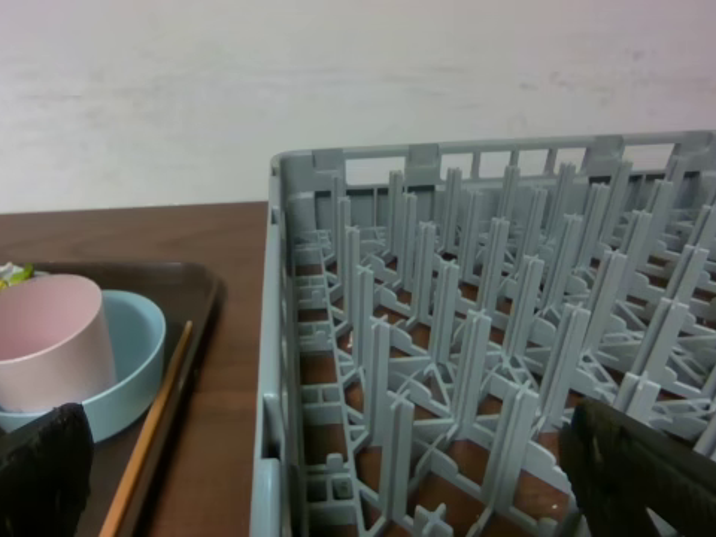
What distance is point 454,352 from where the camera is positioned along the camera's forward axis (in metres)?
0.348

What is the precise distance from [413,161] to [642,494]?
1.304 ft

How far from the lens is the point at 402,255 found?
0.441 meters

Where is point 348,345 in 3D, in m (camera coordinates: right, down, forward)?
(-0.008, 0.057, 0.364)

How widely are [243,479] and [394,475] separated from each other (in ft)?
0.296

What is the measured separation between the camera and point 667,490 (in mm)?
69

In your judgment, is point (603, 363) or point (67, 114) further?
point (67, 114)

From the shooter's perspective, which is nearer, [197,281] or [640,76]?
[197,281]

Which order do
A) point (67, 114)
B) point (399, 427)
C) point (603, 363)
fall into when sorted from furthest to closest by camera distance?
point (67, 114)
point (603, 363)
point (399, 427)

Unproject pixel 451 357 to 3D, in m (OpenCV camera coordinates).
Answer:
(0.063, 0.061, 0.338)

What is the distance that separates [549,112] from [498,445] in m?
0.474

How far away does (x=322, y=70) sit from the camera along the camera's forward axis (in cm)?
54.4

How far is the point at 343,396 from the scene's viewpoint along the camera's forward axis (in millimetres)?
316

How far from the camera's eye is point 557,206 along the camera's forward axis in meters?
0.446

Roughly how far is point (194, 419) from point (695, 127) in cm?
66.3

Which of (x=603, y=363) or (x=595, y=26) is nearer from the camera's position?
(x=603, y=363)

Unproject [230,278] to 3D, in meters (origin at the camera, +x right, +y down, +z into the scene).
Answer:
(-0.121, 0.009, 0.450)

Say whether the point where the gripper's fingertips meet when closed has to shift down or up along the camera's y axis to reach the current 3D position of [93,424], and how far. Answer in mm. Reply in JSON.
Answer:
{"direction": "down", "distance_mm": 54}

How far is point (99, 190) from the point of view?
0.587 meters

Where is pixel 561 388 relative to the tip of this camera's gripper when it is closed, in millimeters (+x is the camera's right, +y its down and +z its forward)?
(122, 33, 187)

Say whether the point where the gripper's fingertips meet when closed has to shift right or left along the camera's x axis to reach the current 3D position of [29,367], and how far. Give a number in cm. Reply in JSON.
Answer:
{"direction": "left", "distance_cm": 15.3}

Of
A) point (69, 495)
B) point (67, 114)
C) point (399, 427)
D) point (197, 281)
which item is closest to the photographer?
point (69, 495)

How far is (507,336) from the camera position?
1.101 feet

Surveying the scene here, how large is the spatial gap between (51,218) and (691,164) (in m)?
0.691

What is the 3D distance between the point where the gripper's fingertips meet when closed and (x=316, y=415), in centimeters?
21.2

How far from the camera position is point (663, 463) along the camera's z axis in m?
0.072

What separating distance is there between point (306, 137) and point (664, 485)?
0.554 metres
